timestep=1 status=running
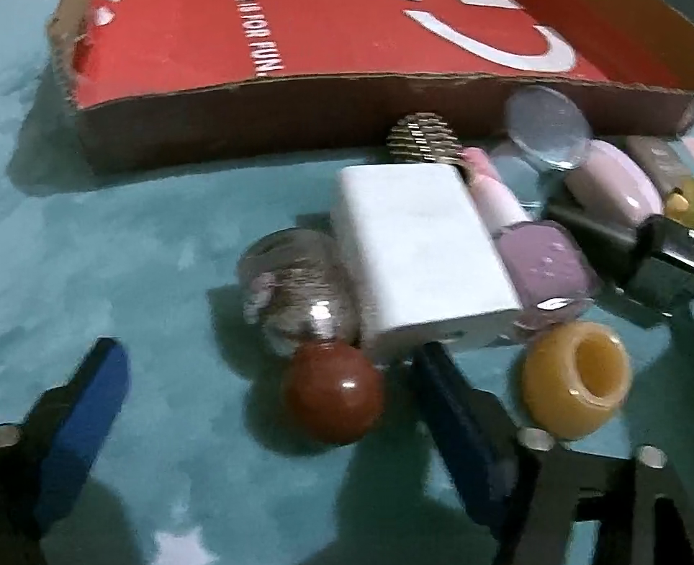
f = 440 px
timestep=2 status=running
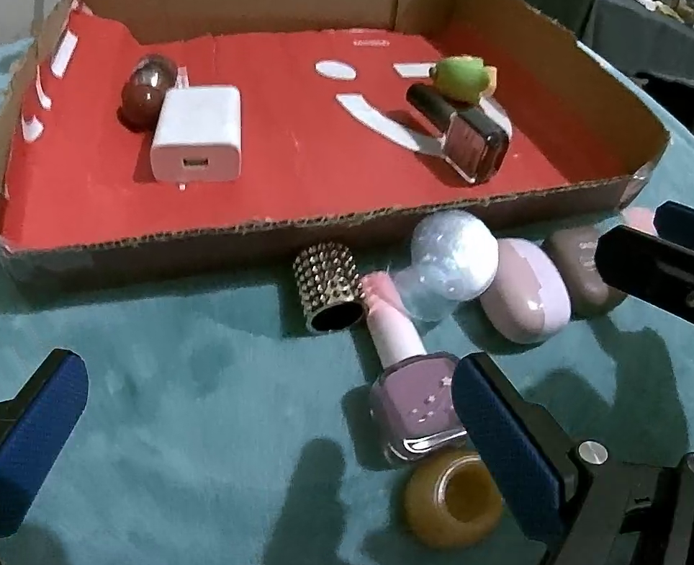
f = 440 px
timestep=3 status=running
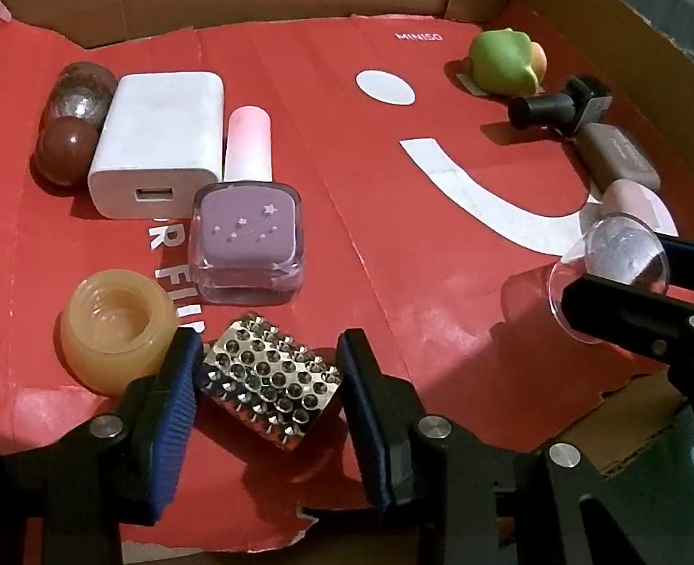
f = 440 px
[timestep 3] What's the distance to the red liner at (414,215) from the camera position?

approximately 16.9 centimeters

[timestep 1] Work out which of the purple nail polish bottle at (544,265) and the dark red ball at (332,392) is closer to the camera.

the dark red ball

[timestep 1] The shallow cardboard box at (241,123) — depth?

approximately 14.8 centimeters

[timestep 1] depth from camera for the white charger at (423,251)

approximately 12.4 centimeters

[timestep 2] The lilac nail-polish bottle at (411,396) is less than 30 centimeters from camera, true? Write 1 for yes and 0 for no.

1

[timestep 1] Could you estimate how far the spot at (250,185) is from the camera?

approximately 16.0 centimeters

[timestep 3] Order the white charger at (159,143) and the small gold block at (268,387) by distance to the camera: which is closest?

the small gold block

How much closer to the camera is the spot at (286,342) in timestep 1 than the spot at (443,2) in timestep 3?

14.9 centimeters

